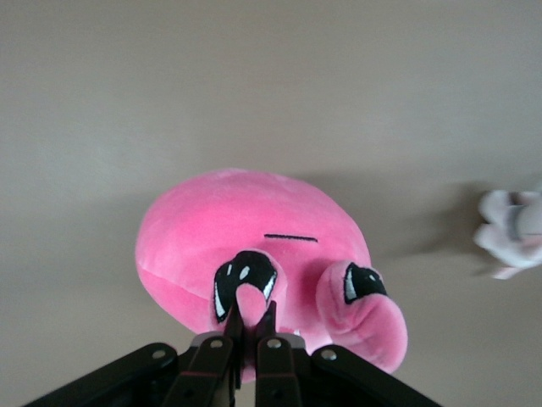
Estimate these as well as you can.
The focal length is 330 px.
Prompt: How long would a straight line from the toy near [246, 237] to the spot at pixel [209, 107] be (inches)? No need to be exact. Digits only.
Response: 13

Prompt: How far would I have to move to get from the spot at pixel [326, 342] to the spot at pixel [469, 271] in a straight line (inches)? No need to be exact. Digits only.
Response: 18

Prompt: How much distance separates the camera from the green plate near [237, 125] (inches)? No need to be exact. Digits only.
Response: Not in frame

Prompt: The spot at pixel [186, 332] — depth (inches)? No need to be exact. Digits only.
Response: 20

